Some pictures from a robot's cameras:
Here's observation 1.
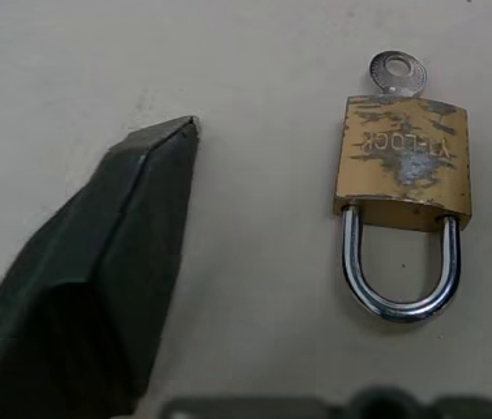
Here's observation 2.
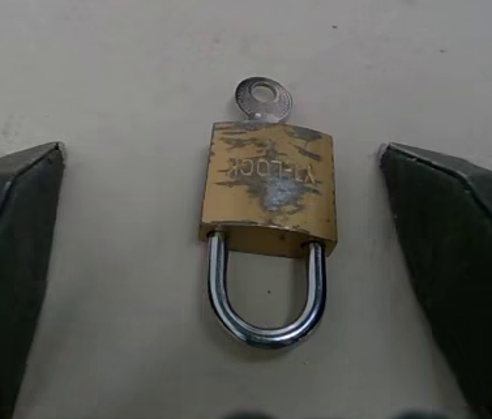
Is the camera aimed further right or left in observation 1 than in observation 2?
left
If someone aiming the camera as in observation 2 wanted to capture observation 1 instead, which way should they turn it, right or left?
left
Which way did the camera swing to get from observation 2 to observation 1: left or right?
left
